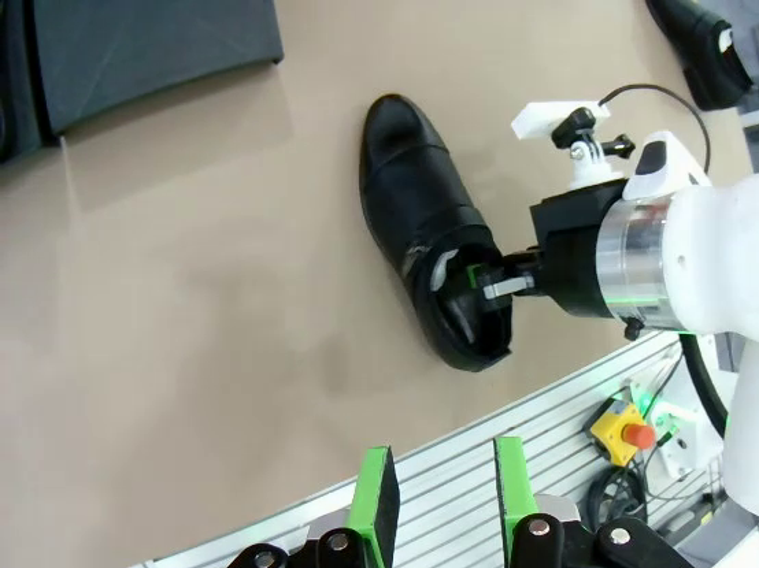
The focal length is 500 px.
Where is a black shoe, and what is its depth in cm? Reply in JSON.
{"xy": [421, 218], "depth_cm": 42.6}
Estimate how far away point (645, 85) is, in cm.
60.3
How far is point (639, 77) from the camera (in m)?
0.598
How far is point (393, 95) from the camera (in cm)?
44.9
